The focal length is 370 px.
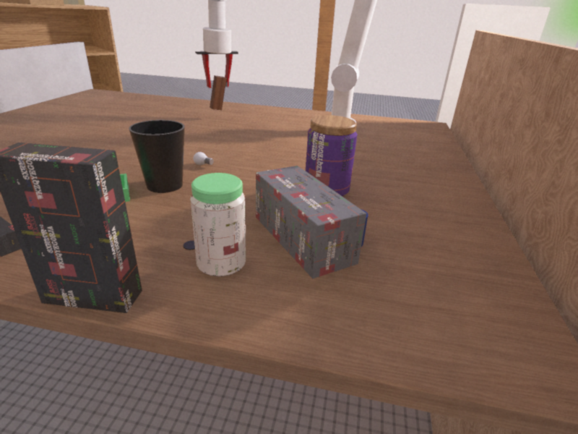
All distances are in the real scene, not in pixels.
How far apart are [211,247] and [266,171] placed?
6.82 inches

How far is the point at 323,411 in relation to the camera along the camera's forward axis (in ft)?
3.149

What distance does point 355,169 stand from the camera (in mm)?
804

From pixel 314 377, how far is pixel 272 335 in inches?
2.32

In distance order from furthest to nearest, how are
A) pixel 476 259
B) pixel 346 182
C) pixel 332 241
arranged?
pixel 346 182, pixel 476 259, pixel 332 241

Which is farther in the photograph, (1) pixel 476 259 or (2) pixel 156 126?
(2) pixel 156 126

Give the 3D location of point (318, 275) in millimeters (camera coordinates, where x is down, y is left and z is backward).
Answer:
(74, -38, -475)

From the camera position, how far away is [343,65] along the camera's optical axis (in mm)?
925

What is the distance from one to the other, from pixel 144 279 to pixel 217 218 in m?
0.128

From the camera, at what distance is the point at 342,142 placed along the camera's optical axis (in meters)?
0.620

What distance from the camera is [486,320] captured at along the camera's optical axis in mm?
422

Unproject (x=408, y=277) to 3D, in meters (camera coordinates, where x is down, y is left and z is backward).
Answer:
(0.078, -0.155, -0.485)

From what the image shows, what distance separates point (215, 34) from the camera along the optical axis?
95.1 cm

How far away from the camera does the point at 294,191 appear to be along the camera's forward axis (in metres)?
0.511

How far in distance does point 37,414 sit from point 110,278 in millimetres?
809

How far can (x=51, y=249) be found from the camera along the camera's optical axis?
0.374 metres

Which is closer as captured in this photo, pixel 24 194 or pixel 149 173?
pixel 24 194
